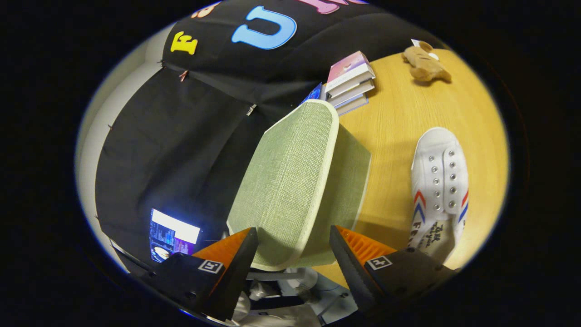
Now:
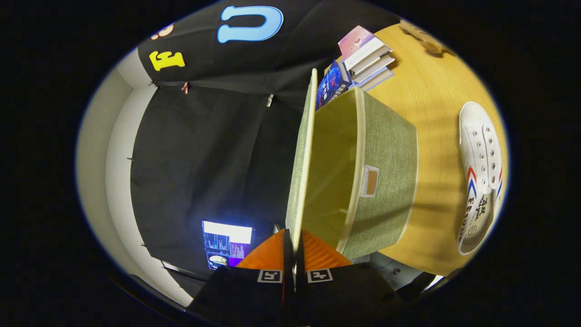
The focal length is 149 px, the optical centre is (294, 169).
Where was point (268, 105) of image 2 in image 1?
[247, 114]
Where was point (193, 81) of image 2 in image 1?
[192, 72]
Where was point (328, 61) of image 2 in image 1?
[315, 84]
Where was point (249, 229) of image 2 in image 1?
[197, 229]
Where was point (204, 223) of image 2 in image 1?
[153, 212]
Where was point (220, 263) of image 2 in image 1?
[162, 256]
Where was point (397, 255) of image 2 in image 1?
[334, 276]
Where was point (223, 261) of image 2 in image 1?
[166, 254]
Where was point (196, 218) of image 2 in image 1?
[148, 205]
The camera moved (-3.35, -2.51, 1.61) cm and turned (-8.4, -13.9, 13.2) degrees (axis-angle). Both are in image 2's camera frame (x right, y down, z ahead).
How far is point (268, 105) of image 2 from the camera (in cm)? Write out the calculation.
Match in image 1: (247, 114)
Lens distortion: too large to triangulate
Depth ≈ 97.3 cm
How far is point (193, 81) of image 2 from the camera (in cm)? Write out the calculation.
Match in image 1: (192, 72)
Lens distortion: too large to triangulate
Depth ≈ 75.3 cm
